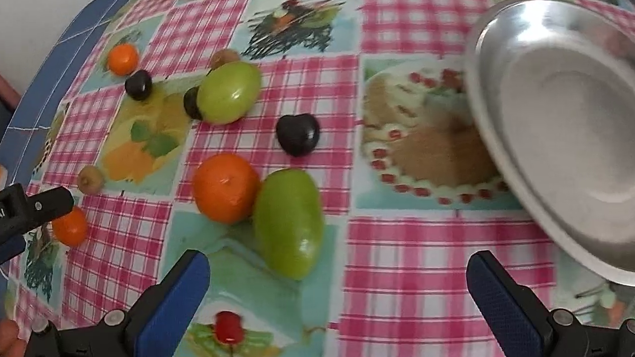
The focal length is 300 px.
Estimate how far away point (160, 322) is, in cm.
6.4
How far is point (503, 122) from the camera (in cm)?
18.2
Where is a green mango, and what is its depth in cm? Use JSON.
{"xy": [286, 215], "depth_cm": 14.6}
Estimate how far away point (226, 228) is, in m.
0.181
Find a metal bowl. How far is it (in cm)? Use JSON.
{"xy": [589, 132], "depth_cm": 16.7}
